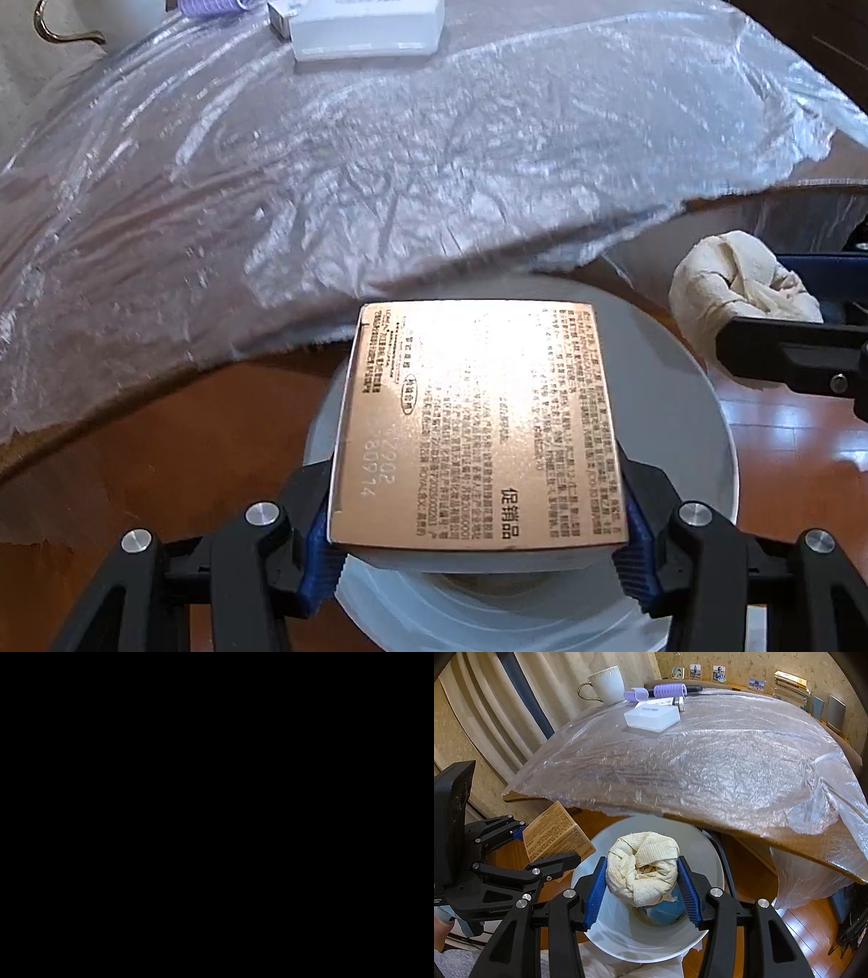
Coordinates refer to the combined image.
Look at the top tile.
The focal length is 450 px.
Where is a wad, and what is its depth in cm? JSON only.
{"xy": [720, 275], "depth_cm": 12.7}
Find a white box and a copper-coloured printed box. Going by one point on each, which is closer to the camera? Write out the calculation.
White box: at (363, 25), depth ≈ 18.5 cm
Copper-coloured printed box: at (481, 421), depth ≈ 8.5 cm
Compare the depths: 8.5 < 18.5
Closer to the camera: copper-coloured printed box
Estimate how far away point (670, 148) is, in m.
0.169
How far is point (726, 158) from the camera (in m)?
0.170
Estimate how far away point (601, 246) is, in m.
0.140
